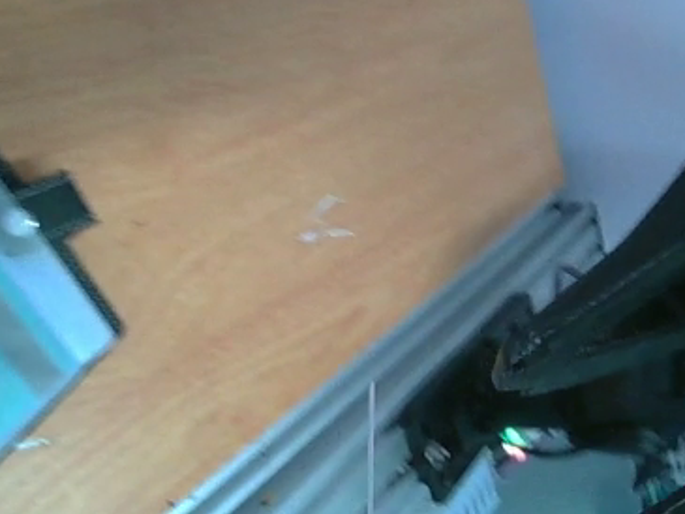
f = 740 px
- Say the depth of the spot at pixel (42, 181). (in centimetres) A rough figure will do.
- 26 centimetres
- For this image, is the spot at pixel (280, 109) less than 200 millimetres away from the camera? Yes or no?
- No
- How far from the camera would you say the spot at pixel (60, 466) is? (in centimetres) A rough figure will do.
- 27 centimetres
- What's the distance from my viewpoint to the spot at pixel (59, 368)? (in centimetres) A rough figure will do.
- 26 centimetres
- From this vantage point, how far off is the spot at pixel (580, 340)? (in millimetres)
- 144 millimetres
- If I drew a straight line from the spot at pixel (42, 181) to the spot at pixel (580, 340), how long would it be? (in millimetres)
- 195 millimetres
